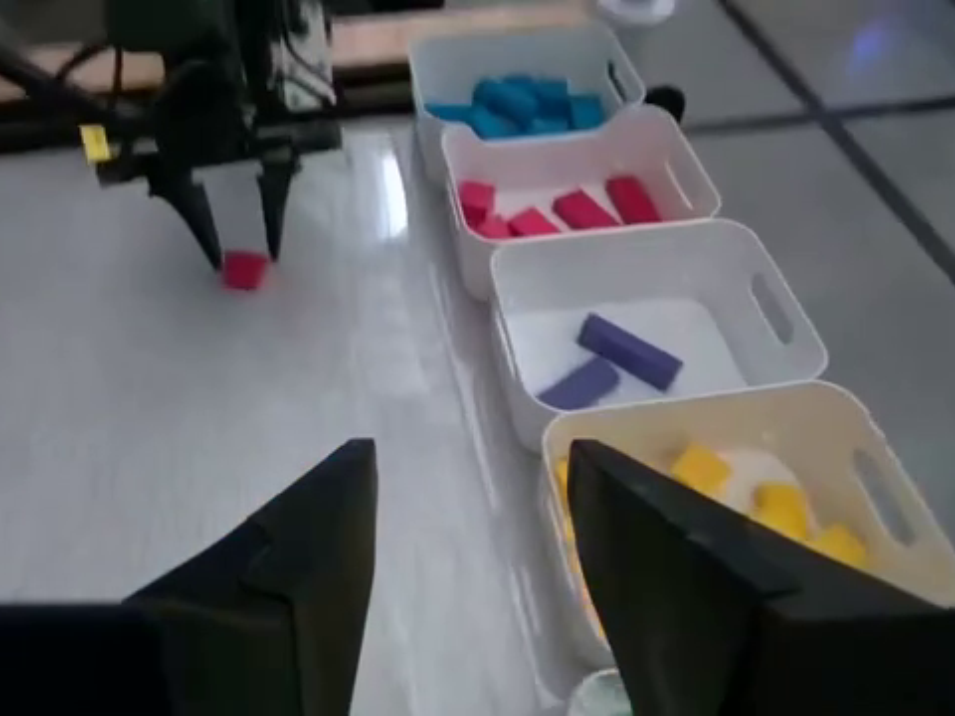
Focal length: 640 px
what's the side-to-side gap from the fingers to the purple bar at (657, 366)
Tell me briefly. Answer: It comes to 17.4cm to the right.
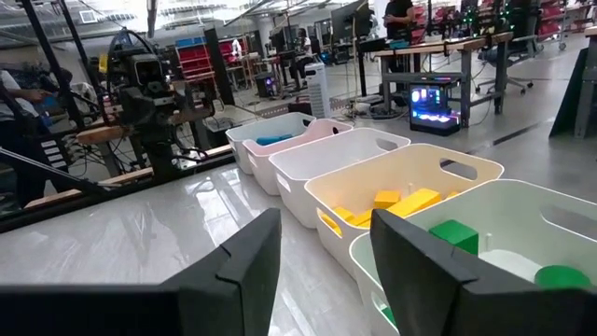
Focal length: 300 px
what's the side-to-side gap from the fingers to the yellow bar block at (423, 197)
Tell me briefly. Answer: It comes to 14.2cm to the right.
